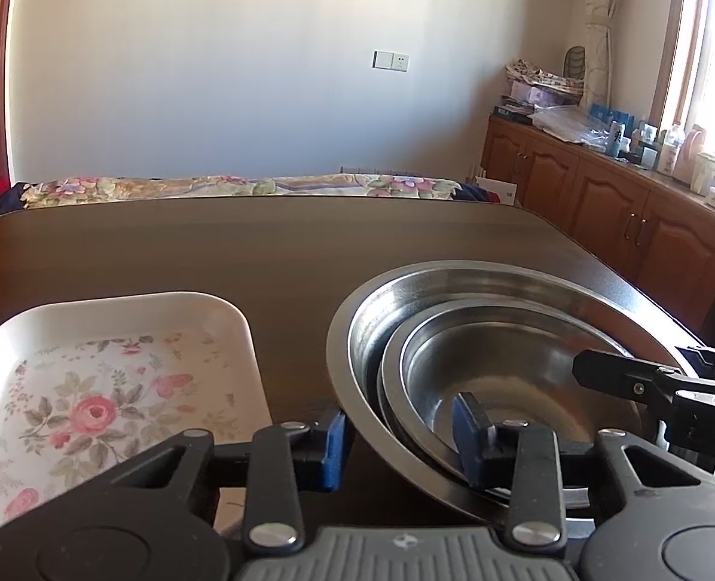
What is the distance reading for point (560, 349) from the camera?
21.0 centimetres

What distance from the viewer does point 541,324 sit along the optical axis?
0.21 m

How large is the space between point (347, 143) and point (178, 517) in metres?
2.23

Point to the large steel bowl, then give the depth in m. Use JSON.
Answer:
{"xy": [361, 323], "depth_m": 0.181}

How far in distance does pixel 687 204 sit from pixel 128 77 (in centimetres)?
232.9

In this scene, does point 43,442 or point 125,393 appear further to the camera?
point 125,393

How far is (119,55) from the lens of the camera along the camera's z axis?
1654mm

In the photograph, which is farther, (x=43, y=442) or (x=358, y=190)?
(x=358, y=190)

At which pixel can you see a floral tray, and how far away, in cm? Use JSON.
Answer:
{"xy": [123, 305], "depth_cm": 21.9}

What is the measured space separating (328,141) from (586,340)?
2.08m

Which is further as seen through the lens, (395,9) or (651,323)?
(395,9)

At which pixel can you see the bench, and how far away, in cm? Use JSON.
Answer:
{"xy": [223, 251], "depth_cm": 36.1}

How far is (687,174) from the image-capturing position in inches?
50.59

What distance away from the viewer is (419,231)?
0.44m

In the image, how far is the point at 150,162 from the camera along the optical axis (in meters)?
1.95

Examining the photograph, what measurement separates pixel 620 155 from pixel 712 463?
5.883 ft

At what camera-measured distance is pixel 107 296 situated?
0.936ft

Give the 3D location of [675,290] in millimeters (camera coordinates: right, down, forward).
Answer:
(1012, -7, 1163)

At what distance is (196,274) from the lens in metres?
0.32

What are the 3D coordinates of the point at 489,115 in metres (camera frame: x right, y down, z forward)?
(0.700, -0.959, 2.213)
